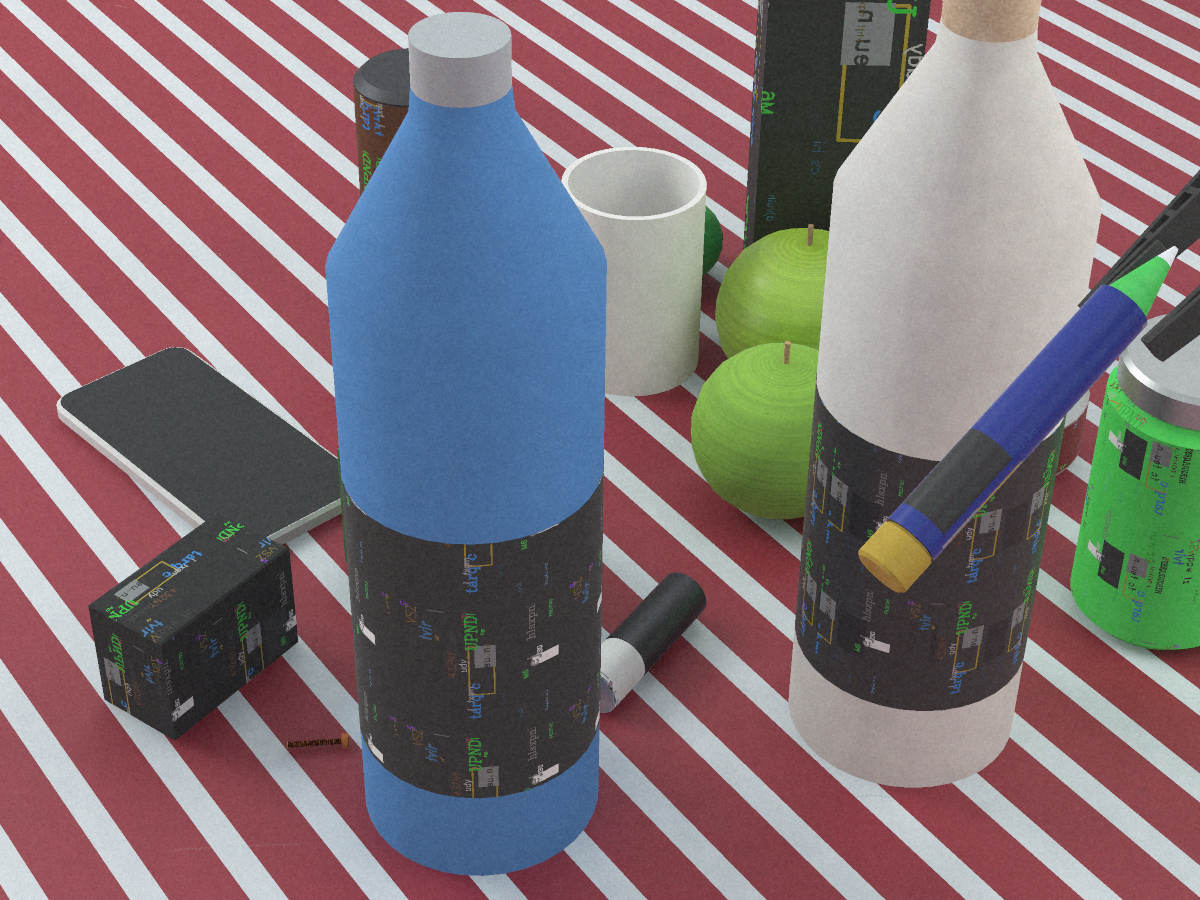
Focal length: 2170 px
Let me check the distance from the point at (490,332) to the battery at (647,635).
Approximately 24.6 cm
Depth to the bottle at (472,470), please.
Approximately 67.3 cm
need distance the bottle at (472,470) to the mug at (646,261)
Approximately 32.4 cm
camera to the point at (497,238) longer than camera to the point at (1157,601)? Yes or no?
No
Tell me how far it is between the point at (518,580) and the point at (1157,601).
Approximately 29.5 cm
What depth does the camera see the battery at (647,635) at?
Approximately 86.0 cm
